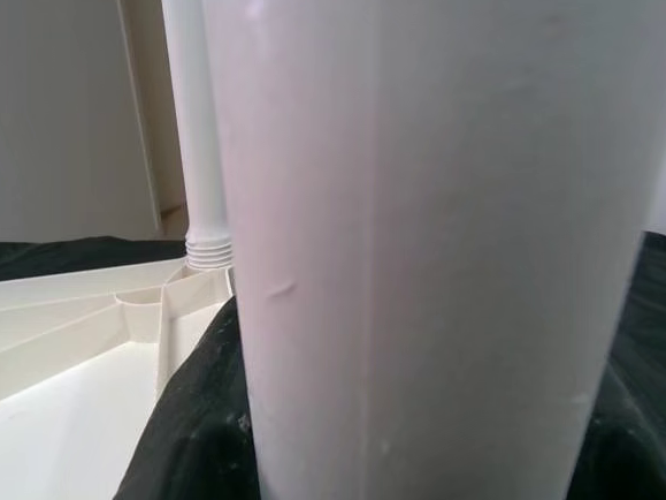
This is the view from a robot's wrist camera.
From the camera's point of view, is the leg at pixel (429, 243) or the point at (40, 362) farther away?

The point at (40, 362), I'd say.

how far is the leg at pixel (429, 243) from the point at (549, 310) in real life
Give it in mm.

It's about 18 millimeters.

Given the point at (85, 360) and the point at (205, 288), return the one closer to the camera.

The point at (85, 360) is nearer the lens.

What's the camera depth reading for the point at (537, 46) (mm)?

It's roughly 43 millimeters from the lens.

